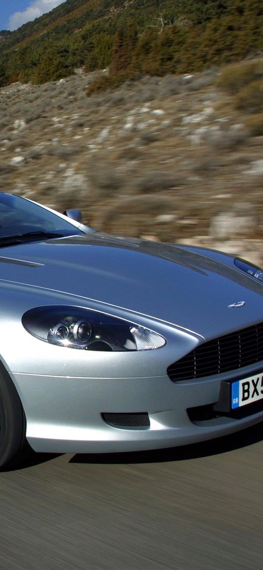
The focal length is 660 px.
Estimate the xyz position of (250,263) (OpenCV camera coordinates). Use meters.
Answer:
(0.73, -0.13, 4.04)

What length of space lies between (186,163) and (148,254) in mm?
5958

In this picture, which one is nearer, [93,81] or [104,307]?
[104,307]

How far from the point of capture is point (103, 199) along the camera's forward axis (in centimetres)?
848

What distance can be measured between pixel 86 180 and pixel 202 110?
547 centimetres

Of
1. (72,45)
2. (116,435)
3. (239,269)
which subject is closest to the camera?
(116,435)

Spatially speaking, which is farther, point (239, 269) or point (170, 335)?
point (239, 269)

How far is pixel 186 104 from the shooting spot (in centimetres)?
1546

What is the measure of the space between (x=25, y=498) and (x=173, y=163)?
783cm

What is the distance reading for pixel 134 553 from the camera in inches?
86.2

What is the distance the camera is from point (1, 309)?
2.77 m

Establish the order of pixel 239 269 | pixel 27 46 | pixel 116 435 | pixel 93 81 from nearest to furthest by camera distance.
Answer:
pixel 116 435 → pixel 239 269 → pixel 93 81 → pixel 27 46

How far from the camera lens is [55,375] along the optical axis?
2615 millimetres

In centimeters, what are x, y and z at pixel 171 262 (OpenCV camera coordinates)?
(22, -12, 359)

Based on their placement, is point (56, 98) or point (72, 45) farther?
point (72, 45)

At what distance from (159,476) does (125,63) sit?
2653 centimetres

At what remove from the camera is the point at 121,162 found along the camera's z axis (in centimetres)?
1091

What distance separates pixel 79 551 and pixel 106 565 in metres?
0.13

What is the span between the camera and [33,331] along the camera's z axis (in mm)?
2682

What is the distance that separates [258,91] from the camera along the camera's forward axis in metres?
11.8

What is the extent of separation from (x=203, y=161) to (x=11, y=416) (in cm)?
691

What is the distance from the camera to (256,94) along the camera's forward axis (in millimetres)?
11891

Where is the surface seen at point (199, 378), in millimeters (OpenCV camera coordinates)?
(278, 384, 2691)
